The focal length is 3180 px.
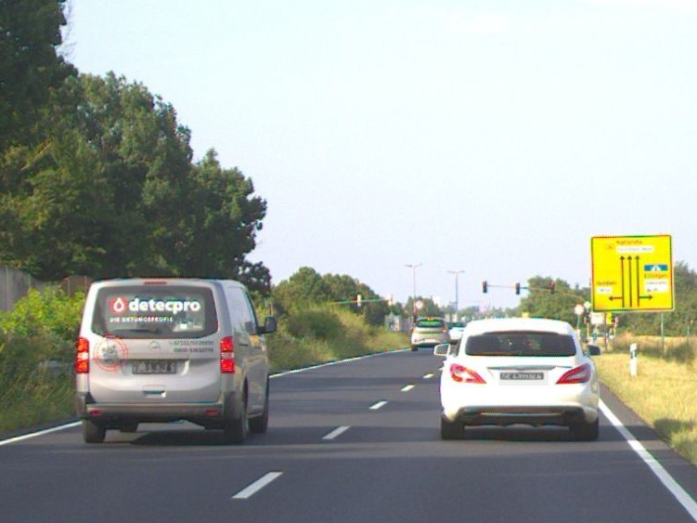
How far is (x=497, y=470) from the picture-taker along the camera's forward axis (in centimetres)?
3038

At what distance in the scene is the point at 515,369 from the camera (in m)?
35.9

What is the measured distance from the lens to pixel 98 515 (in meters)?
23.9

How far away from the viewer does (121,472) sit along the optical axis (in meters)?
29.9

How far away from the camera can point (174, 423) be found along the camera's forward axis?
35.0m

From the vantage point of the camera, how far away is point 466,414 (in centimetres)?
3645
